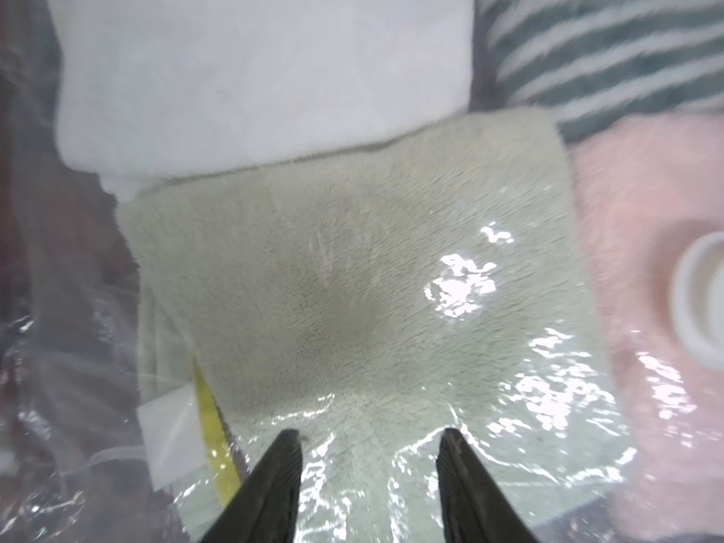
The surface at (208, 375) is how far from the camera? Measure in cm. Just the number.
12.7
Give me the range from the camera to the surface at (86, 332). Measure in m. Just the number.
0.159
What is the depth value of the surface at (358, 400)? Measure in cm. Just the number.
12.5
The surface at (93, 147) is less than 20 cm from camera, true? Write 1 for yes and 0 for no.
1
